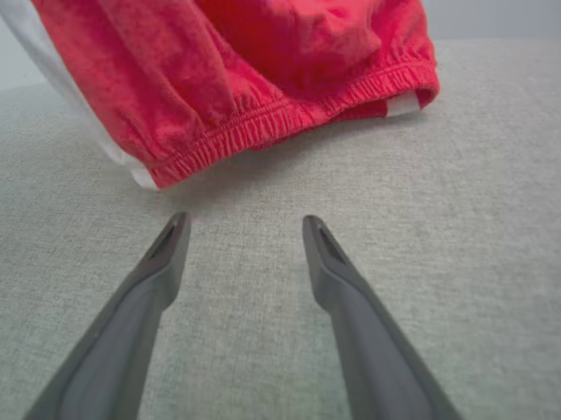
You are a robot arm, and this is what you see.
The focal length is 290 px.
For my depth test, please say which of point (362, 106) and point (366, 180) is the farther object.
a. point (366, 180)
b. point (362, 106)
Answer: b.
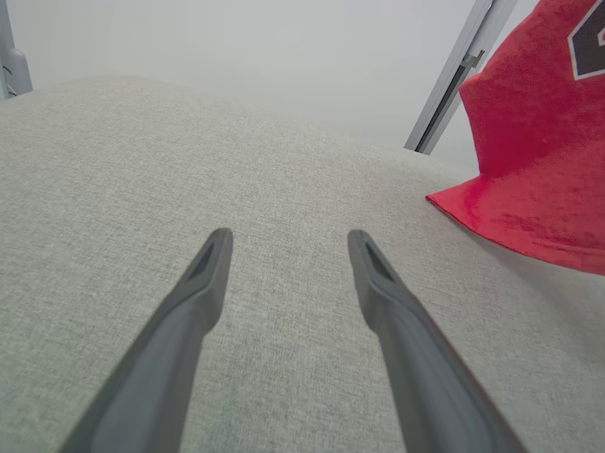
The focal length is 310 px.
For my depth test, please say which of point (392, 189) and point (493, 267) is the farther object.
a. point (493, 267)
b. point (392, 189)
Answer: b.
